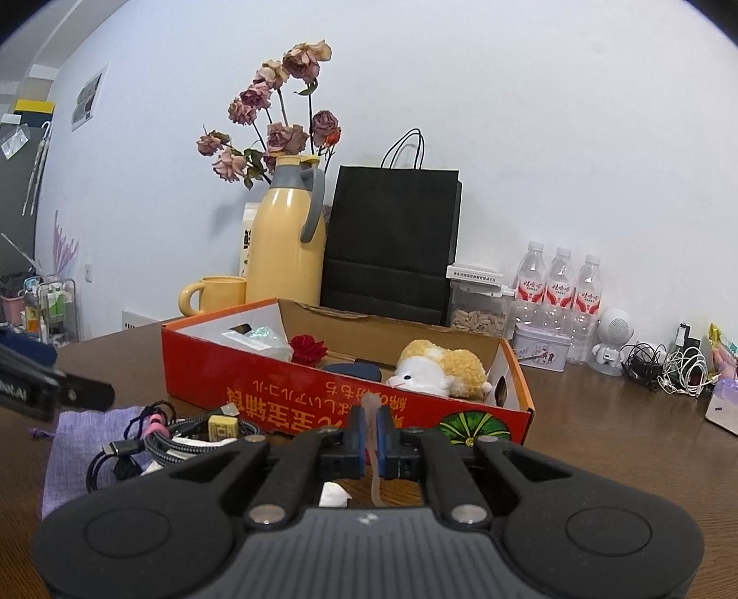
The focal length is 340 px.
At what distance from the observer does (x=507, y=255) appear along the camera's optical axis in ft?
2.183

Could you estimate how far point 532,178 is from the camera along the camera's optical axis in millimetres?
612

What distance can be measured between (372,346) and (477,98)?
0.608m

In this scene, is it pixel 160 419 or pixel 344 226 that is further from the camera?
pixel 344 226

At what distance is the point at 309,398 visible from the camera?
24.8 cm

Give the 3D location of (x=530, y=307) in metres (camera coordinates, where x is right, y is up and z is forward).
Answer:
(0.315, 0.051, 0.620)

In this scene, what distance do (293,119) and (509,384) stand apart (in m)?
0.834

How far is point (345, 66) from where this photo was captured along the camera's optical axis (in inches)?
26.86

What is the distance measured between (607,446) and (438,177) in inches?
20.22

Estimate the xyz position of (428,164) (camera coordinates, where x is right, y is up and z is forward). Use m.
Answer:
(0.128, 0.370, 0.680)

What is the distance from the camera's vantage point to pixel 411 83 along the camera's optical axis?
2.119 feet

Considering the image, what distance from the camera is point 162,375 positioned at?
34.4cm

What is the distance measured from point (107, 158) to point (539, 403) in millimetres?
1790

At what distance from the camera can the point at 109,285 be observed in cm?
115.9

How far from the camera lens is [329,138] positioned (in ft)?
1.695

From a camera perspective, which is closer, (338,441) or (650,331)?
(338,441)

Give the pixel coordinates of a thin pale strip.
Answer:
(373, 461)

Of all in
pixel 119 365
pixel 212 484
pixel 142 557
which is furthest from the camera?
pixel 119 365
